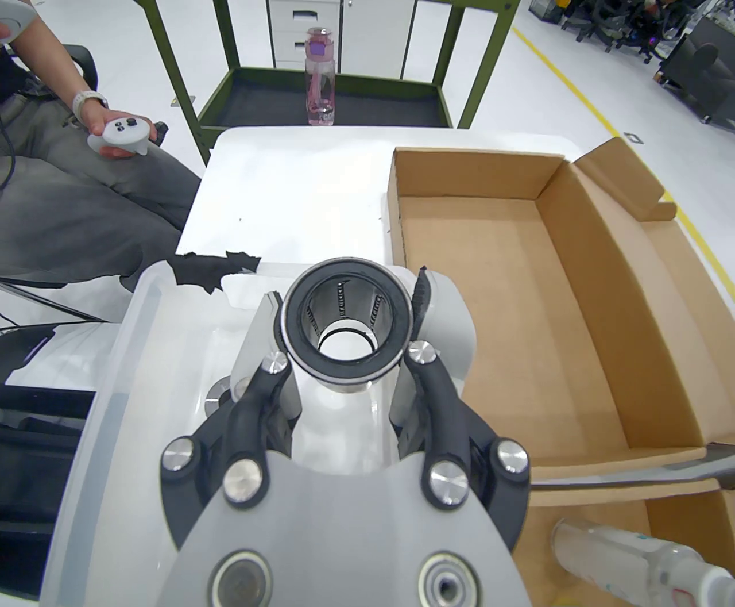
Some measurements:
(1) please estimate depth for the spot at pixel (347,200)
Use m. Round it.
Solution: 0.37
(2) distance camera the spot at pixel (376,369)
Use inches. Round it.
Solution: 4
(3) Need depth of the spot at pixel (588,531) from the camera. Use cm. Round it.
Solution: 17
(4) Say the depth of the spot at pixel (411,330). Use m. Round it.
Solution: 0.10
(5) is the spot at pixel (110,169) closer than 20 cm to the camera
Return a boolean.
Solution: False
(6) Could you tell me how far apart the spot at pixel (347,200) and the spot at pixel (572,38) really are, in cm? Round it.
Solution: 419
